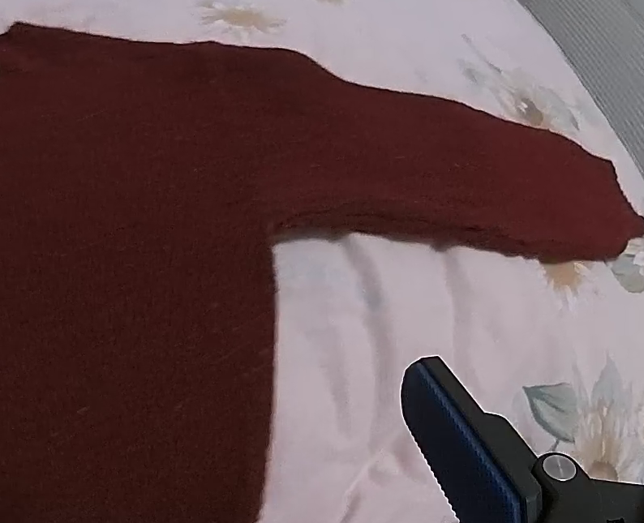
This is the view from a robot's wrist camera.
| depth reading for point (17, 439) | 8.1 in |
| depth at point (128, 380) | 9.6 in |
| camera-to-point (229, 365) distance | 10.4 in |
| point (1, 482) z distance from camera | 7.6 in |
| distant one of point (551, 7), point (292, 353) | Point (551, 7) |
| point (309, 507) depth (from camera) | 9.9 in |
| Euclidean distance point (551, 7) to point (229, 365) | 59.7 in |
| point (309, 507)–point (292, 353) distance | 3.6 in |
